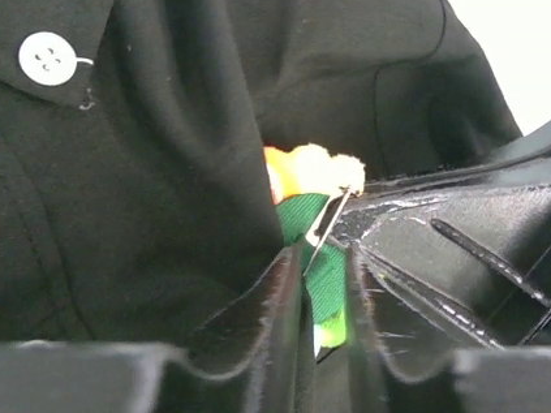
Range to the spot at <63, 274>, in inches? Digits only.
4.7
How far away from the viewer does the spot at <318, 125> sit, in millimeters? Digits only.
166
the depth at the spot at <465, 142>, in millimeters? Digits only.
206
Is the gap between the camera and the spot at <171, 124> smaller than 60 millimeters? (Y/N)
N.
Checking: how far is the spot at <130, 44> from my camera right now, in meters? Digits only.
0.125
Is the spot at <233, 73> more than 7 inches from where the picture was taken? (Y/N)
N.
